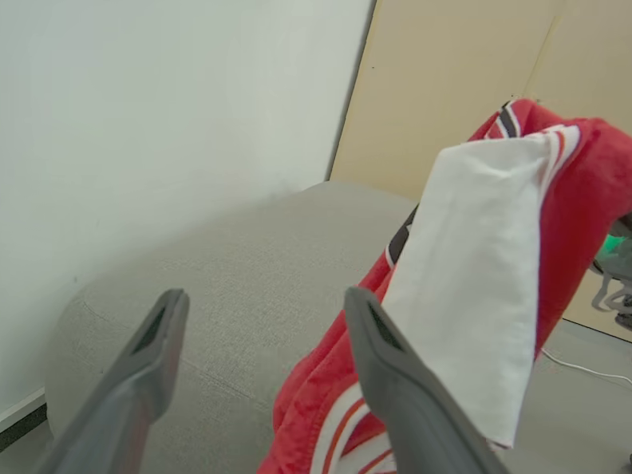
Q1. What's the camera depth reading for the surface at (70, 247)?
[A] 57.1 cm [B] 115.8 cm [C] 28.1 cm [D] 13.9 cm
A1. [A]

Q2. Work out how far the surface at (475, 37) is from the camera's viewpoint.
[A] 55.4 cm [B] 139.1 cm [C] 87.8 cm
A2. [B]

Q3. how far is it the surface at (70, 247) to the surface at (153, 57)
[A] 17.7 cm [B] 33.7 cm
A3. [B]

